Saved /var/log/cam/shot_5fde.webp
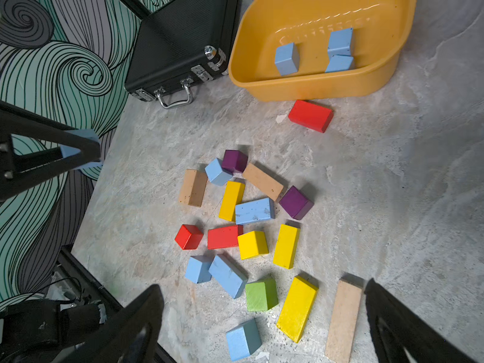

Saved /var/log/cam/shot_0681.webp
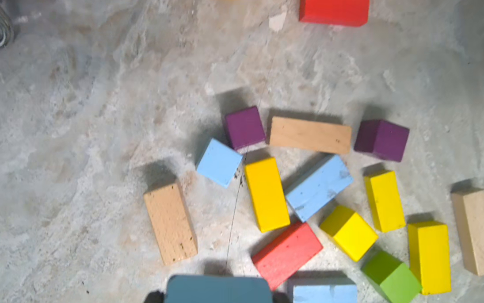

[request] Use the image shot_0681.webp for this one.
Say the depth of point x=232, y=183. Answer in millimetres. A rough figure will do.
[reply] about 283 mm
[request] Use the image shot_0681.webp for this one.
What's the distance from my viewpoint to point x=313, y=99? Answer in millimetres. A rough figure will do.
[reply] about 291 mm
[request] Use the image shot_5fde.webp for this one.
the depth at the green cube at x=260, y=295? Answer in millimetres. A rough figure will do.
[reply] about 255 mm
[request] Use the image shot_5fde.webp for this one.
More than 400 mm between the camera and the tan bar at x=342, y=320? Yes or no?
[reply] no
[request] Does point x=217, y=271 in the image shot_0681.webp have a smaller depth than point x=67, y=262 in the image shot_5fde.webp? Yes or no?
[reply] yes
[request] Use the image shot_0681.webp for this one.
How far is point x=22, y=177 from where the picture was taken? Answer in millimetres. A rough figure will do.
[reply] about 249 mm
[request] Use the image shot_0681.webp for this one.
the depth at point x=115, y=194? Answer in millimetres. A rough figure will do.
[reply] about 264 mm
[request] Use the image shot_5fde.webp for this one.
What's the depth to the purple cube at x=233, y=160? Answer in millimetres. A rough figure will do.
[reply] about 331 mm
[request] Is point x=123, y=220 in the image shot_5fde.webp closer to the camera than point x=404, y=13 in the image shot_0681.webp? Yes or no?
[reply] no
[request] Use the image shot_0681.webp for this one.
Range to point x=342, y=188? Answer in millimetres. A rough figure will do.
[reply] about 287 mm
